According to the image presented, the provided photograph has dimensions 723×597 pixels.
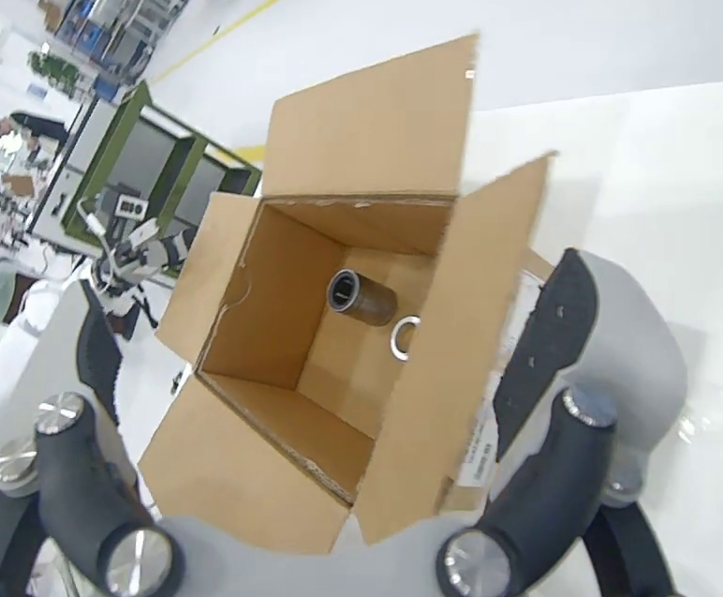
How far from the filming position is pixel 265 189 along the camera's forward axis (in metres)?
0.535

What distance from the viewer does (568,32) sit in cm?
122.5

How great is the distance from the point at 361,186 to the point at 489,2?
149.4 cm

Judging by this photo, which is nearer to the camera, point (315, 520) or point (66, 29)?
point (315, 520)

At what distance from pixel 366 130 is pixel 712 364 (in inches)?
12.80

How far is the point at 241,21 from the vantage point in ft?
10.828

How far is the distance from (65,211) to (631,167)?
209.0 cm

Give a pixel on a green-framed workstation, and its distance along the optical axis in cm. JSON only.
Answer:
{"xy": [160, 156], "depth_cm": 195.2}

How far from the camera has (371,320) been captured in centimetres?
53.6

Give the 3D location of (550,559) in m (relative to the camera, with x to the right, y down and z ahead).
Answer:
(0.027, 0.037, 0.066)

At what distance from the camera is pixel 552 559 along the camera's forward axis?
0.067 metres

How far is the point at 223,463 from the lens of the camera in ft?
1.378

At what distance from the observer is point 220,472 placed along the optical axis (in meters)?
0.417

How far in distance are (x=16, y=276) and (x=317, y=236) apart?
2427 mm

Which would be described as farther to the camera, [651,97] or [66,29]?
[66,29]

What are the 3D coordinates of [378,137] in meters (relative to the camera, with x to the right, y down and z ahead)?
(0.013, -0.142, 0.382)

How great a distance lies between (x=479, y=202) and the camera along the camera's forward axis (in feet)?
0.954
